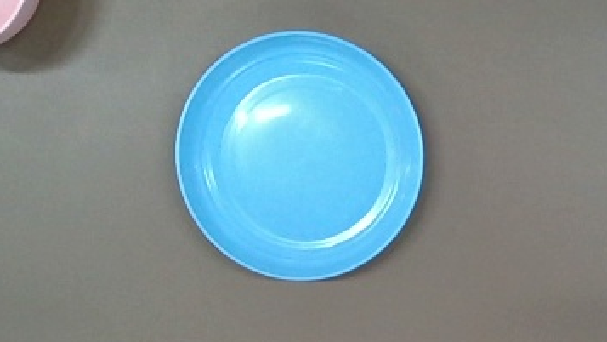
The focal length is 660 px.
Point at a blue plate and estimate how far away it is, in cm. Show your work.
Location: (301, 155)
Endpoints: (175, 155), (424, 155)
Size in pixels = 424 - 175 = 249 px
Real size ~ 19.9 cm
Depth = focal length * real size / size in pixels = 660 * 19.9 / 249 = 52.7 cm
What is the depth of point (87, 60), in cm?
54.0
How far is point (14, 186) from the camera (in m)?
0.554
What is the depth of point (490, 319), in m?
0.567
